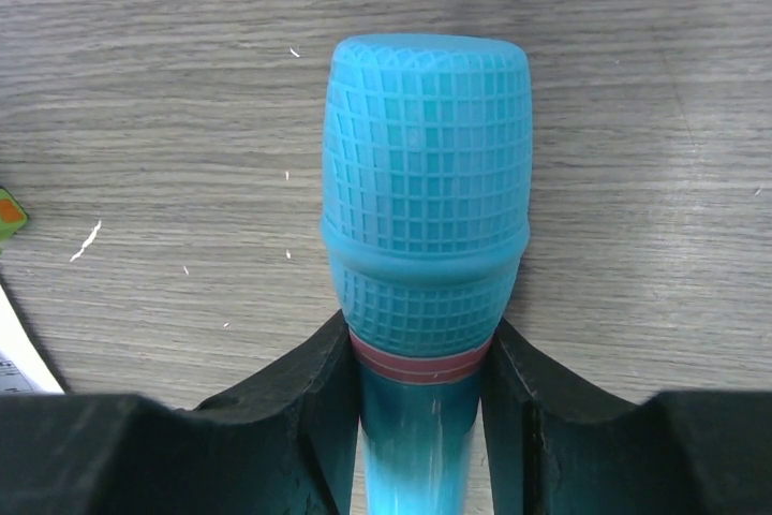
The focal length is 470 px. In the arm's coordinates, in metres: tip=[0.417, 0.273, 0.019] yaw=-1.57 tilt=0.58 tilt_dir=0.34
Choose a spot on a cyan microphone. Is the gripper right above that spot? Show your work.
Cyan microphone: pixel (426, 181)
Spot straight below the gripper: (422, 319)
Offset right in the image ~ 0.011 m
Offset up in the image ~ 0.052 m
Image right, in the arm's axes = (cos(yaw), sin(yaw)) = (cos(-1.57), sin(-1.57)) = (0.001, -1.000)
Image up, in the arm's axes = (-sin(yaw), cos(yaw)) = (1.000, 0.001)
Move = offset right * image right + offset up * image up = 0.011 * (0.001, -1.000) + 0.052 * (1.000, 0.001) = (0.052, -0.011) m
Goal = tip + move = (0.417, 0.273) + (0.052, -0.011) = (0.469, 0.262) m
Distance to move = sqrt(0.052**2 + (-0.011)**2) = 0.053 m
Lined up (within 0.02 m)? 0.053 >= 0.02, so no
